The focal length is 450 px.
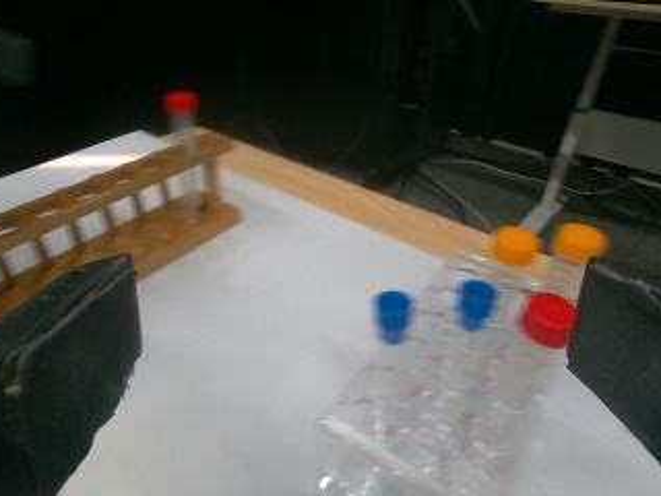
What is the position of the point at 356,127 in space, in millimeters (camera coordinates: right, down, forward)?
(91, -433, 1616)

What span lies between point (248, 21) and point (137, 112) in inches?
19.78

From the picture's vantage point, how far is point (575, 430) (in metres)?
0.275

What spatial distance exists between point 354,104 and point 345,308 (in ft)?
4.386

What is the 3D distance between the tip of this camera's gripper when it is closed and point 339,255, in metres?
0.296

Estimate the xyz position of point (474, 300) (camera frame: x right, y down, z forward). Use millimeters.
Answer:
(61, 22, 194)

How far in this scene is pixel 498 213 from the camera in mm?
1686

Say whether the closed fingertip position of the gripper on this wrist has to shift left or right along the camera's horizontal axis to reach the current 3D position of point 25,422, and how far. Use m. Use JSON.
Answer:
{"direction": "left", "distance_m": 0.042}

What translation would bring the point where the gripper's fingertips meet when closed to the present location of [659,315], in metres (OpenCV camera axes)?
(0.048, 0.004, -0.041)

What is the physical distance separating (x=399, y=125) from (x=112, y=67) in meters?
0.991

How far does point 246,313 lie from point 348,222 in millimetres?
155

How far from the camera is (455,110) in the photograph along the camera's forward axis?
2.111 metres

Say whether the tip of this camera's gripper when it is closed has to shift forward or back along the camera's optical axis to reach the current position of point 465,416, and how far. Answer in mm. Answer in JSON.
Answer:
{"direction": "forward", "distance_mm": 89}

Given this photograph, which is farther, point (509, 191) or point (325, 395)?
point (509, 191)

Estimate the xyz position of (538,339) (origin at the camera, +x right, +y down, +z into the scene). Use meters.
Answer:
(0.080, 0.035, 0.176)

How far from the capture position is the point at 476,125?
2144mm

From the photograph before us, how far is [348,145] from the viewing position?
1669 mm

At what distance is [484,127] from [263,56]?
110.9 cm

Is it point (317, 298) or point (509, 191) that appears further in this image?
point (509, 191)

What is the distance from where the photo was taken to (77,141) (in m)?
1.213

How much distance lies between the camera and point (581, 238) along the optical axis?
0.227 m

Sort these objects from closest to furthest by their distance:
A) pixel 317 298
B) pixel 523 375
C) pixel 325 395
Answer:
pixel 523 375, pixel 325 395, pixel 317 298

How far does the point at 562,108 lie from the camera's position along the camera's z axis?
6.332 ft

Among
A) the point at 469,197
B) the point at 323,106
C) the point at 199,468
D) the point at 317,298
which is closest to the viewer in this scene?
the point at 199,468

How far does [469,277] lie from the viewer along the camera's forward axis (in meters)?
0.278

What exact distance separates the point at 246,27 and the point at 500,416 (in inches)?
63.89

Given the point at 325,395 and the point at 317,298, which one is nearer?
the point at 325,395
